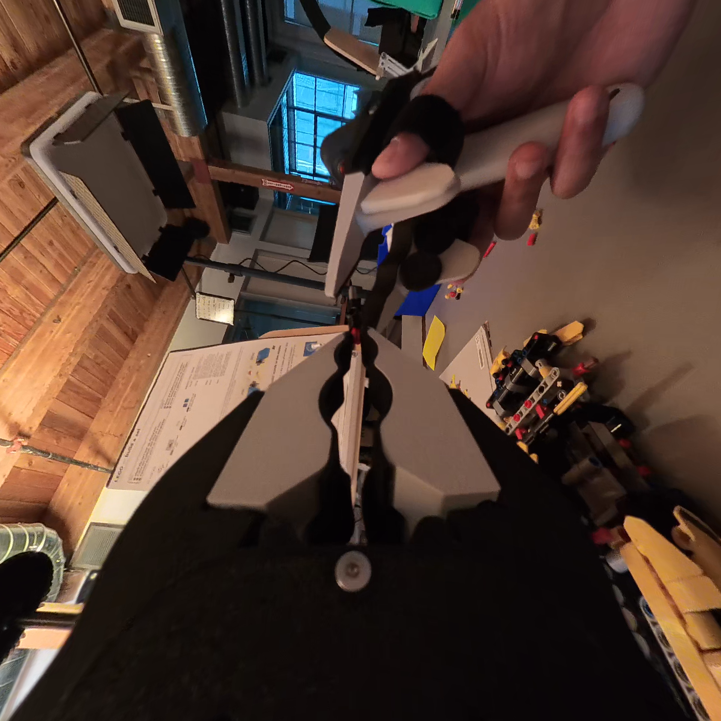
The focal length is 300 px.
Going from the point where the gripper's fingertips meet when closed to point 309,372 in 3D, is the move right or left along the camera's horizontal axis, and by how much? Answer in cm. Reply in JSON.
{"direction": "left", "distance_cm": 1.7}

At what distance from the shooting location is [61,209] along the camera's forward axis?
2.739m

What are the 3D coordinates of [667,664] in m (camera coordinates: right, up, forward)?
(0.117, -0.116, 0.115)

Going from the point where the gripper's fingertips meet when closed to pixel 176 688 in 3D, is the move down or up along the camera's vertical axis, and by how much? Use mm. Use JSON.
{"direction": "down", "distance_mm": 56}

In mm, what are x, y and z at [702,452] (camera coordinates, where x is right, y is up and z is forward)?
(156, -42, 138)

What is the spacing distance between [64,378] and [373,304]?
11.630ft

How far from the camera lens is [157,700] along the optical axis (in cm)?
3.8

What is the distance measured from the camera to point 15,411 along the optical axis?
2335 millimetres

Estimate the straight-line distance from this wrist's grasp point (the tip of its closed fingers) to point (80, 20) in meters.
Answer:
4.434

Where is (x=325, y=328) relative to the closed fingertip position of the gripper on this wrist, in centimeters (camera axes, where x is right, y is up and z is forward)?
(-6.5, 4.5, 41.7)

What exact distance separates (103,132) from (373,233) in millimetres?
977

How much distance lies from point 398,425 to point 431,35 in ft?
4.812

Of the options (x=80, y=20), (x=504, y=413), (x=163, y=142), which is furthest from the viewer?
(x=80, y=20)

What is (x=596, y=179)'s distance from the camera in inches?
8.75

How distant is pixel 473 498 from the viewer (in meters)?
0.065

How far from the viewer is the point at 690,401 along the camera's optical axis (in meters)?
0.145

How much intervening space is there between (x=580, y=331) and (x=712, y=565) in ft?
0.468

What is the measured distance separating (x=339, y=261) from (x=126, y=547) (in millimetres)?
128

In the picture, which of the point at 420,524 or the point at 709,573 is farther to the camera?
the point at 709,573

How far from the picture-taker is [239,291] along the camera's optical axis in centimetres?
480.2

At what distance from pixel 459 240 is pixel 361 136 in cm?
7.7

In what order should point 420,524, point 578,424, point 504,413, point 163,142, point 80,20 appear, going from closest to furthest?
point 420,524 → point 578,424 → point 504,413 → point 163,142 → point 80,20

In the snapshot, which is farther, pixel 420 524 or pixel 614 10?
pixel 614 10

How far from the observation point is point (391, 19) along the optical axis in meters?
3.031

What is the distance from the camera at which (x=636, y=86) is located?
0.134m

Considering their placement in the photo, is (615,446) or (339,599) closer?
(339,599)

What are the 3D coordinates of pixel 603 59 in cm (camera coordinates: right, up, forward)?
(10.7, 13.2, 13.3)
